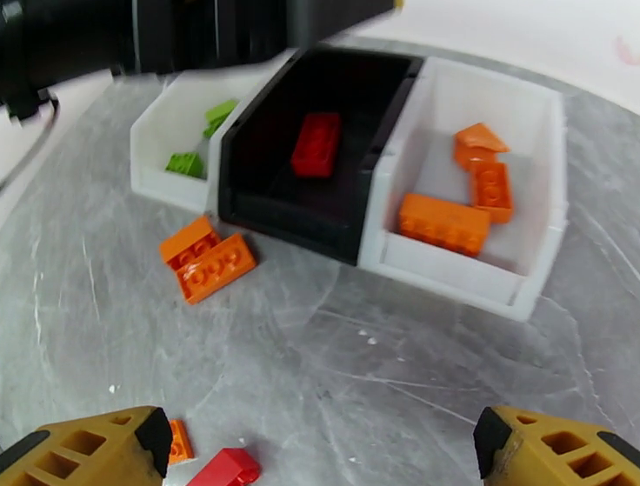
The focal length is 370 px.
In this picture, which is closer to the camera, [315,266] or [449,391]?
[449,391]

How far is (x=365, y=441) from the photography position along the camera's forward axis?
0.686 feet

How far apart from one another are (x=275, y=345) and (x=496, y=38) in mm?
447

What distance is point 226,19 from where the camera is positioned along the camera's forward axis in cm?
7.0

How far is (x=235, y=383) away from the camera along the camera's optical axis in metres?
0.245

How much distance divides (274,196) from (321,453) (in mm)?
214

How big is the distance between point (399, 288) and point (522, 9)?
0.378 m

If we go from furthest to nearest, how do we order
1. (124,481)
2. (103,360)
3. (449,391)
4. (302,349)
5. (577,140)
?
(577,140) > (103,360) > (302,349) > (449,391) > (124,481)

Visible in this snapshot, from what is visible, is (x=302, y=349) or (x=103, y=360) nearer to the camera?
(x=302, y=349)

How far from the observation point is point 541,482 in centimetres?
5.3

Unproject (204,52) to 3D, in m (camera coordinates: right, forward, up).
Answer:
(-0.029, 0.078, 0.047)

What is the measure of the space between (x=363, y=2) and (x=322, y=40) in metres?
0.019

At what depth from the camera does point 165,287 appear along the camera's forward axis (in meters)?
0.299

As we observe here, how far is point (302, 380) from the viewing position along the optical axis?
0.239 metres

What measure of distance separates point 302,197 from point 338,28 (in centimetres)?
23.6

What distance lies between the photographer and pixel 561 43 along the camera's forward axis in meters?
0.323

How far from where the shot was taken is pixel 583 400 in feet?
0.607

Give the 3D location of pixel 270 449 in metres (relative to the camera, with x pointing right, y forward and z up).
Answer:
(-0.033, 0.217, -0.139)

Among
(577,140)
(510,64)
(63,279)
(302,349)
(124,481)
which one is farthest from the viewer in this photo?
(510,64)

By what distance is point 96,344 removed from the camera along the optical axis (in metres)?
0.282

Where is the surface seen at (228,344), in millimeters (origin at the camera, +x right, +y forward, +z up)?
(-69, 262, -76)

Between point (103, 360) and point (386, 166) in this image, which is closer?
point (386, 166)
